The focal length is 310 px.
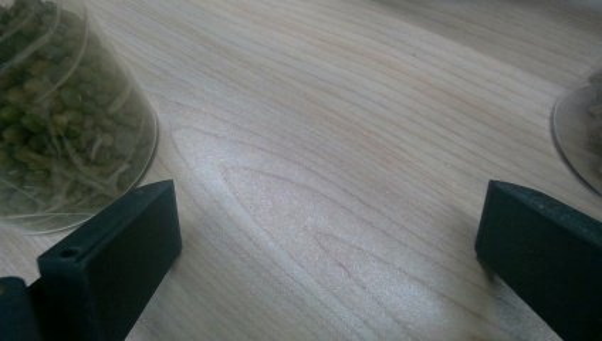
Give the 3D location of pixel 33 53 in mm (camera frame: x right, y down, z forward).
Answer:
(-63, -28, 73)

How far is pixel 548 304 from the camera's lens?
0.066m

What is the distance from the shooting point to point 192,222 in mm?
110

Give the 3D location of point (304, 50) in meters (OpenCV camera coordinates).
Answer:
(0.002, -0.058, 0.150)

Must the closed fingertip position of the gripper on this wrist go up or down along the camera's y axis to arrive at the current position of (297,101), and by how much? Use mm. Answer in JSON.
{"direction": "up", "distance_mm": 37}

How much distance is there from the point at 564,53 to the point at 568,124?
47mm

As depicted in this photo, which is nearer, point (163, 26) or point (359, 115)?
point (359, 115)

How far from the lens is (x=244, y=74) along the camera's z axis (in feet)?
0.469

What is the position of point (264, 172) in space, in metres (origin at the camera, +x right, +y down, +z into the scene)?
(-0.014, 0.001, 0.119)

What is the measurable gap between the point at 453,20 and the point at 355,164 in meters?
0.102

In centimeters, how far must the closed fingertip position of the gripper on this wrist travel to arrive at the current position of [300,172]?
1.2

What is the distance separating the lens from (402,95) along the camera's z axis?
0.135m

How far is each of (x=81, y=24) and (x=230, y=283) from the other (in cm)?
8.7

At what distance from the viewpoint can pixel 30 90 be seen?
0.245 ft

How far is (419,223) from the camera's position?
10.8 centimetres

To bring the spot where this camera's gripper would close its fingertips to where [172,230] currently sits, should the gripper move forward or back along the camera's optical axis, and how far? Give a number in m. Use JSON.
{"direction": "back", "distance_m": 0.030}

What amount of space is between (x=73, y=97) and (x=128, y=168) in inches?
1.30

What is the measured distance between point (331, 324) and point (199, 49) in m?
0.135

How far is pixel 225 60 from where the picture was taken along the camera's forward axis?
0.148 m

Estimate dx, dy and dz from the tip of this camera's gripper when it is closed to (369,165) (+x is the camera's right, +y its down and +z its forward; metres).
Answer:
(0.018, -0.009, 0.007)

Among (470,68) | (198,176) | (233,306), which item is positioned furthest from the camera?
(470,68)

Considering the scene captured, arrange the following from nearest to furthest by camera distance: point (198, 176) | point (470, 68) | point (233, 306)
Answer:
1. point (233, 306)
2. point (198, 176)
3. point (470, 68)

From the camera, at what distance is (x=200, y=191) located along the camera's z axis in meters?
0.116

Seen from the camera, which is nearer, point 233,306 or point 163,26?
point 233,306

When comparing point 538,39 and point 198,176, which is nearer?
point 198,176

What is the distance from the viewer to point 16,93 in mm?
72

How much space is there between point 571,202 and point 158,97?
16.9 centimetres
